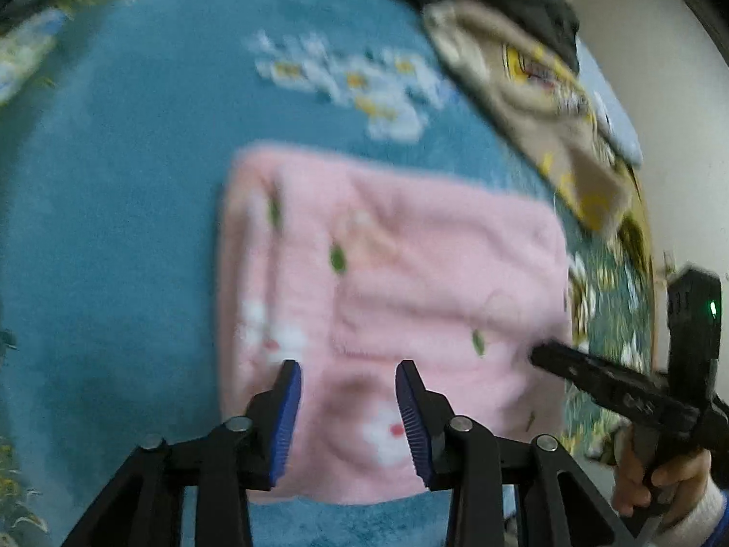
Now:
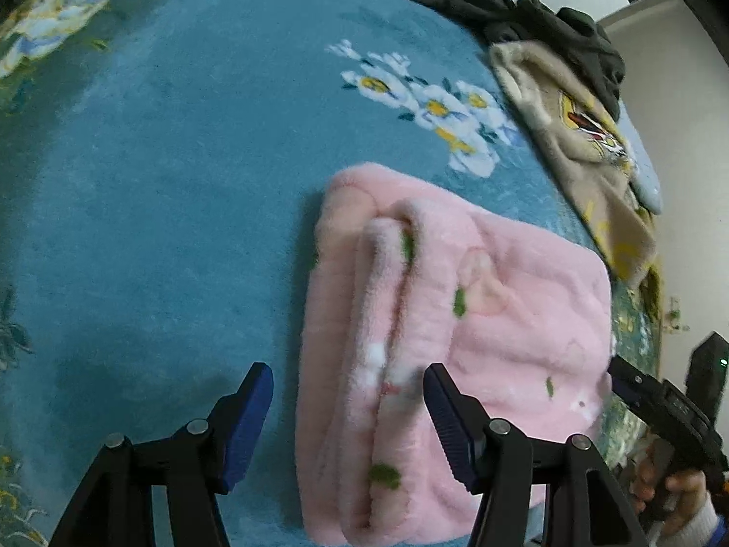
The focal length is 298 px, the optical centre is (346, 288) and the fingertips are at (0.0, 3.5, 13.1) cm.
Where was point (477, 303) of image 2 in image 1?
[360, 259]
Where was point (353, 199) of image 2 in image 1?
[243, 178]
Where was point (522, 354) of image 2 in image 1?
[420, 306]
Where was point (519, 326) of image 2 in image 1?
[414, 278]
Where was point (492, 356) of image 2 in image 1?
[383, 310]
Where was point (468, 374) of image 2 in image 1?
[358, 330]
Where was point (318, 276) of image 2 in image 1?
[224, 254]
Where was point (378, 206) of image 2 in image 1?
[261, 180]
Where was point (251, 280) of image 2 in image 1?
[177, 267]
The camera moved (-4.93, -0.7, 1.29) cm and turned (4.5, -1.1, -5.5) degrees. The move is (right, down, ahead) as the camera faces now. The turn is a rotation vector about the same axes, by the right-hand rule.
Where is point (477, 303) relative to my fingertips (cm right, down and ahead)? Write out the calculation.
Match in image 1: (360, 259)
Lens distortion: too large to triangulate
Depth: about 14.1 cm
Right of the camera: about 6.7 cm
Down from the camera: about 0.7 cm
Offset = (right, down, depth) - fingertips = (6.7, 0.7, 14.1) - (0.0, 3.5, 13.1) = (6.7, -2.8, 1.0) cm
Would the fingertips close on that exact spot? no
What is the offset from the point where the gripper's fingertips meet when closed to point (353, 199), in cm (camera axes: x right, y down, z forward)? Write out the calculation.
Match in image 1: (243, 178)
Lens distortion: too large to triangulate
Depth: about 14.3 cm
Right of the camera = (x - centre x) * depth / focal length = (353 - 346) * 14.3 / 298 = 0.3 cm
Down from the camera = (y - centre y) * depth / focal length = (199 - 288) * 14.3 / 298 = -4.3 cm
Offset = (right, down, depth) - fingertips = (0.3, -4.3, 14.3) - (0.0, 3.5, 13.1) = (0.3, -7.8, 1.2) cm
Would the fingertips close on that exact spot? no
